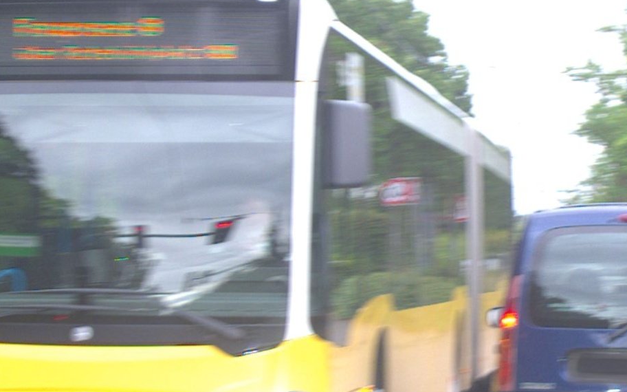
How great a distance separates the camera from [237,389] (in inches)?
483

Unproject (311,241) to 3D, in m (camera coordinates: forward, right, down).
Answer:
(13.34, -0.01, 0.26)

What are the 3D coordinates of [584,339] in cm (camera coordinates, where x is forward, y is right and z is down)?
(1304, 150, 79)

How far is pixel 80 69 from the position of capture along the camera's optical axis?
12.6m

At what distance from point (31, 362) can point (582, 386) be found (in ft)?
10.1

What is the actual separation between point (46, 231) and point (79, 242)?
21 cm

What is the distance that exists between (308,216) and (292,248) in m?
1.23

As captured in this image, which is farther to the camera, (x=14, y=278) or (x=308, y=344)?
(x=14, y=278)

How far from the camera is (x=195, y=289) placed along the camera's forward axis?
1243 centimetres

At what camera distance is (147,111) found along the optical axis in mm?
12836

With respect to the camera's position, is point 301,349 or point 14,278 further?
point 14,278

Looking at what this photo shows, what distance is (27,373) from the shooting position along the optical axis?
12.4m

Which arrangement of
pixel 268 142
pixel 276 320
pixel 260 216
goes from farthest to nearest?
1. pixel 268 142
2. pixel 260 216
3. pixel 276 320

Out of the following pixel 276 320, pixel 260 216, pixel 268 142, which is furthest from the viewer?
pixel 268 142

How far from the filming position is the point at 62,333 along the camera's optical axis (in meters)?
12.4

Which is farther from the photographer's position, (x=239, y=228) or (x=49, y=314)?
(x=239, y=228)

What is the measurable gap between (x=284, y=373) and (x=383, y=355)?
1911 millimetres

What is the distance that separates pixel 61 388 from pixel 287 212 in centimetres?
185

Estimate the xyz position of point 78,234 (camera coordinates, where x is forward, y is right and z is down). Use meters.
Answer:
(14.29, -1.43, 0.23)

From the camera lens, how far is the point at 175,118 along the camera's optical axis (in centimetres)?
1270

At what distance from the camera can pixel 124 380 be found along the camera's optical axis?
485 inches

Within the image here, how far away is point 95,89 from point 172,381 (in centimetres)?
163

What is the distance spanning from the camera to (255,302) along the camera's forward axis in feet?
40.5
